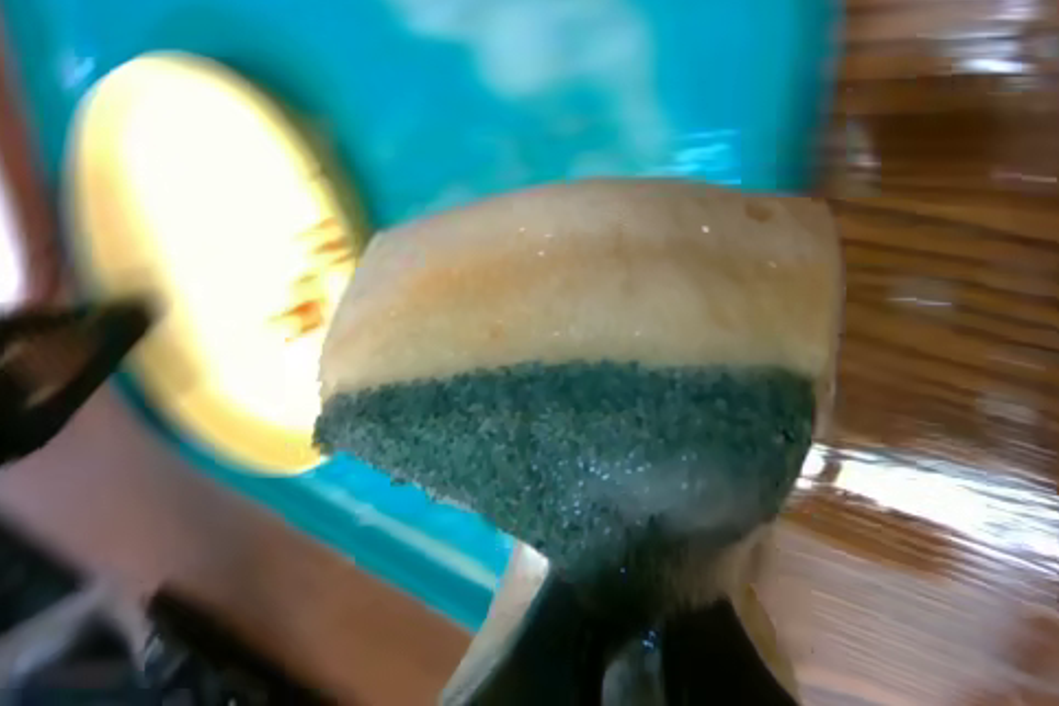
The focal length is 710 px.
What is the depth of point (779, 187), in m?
0.19
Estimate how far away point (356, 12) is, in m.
0.25
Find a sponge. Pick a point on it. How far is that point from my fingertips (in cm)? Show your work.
Where the fingertips would meet: pixel (627, 570), depth ≈ 9.5 cm
Sponge: pixel (575, 365), depth ≈ 7.5 cm
Forward = object depth - fingertip depth = 7.5 - 9.5 = -2.0 cm
Right of the fingertips ≈ -0.5 cm
Down from the fingertips ≈ -2.9 cm
Distance = √(forward² + right² + down²) = √((-2.0)² + (-0.5)² + (-2.9)²) = 3.6 cm
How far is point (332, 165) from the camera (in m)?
0.28
